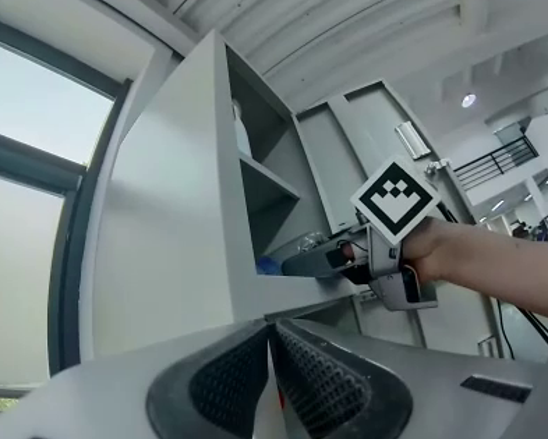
What's the camera's distance to the point at (335,310) (millimetres)? -> 355
What's the depth of the point at (449,333) in this frame (millimetres)? -> 266
how far away is the point at (335,310) from the point at (389,52)
(Unit: millimetres) -> 1906
Could you estimate how far the point at (389,52) is from the camera (millimetres)? -> 1272
Looking from the camera, how much further away is the point at (304,38) than the point at (364,301) (millimetres)? -> 855
Which object has the greater depth, the point at (147,336) or the point at (343,74)? -> point at (343,74)
Estimate the true distance between the point at (147,336) and the point at (304,38). (Unit: millimetres) -> 1737
